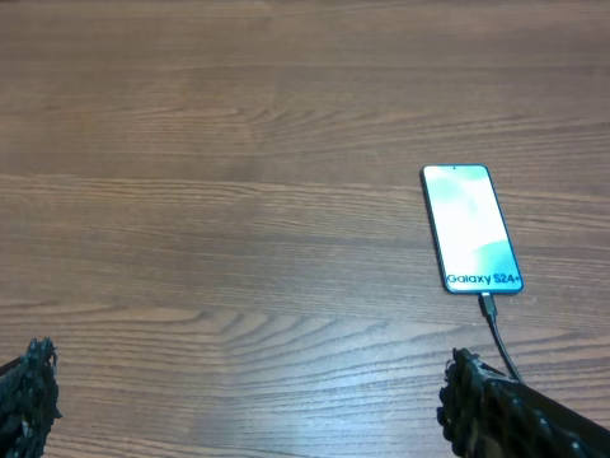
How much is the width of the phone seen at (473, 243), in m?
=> 0.078
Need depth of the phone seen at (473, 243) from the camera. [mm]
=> 431
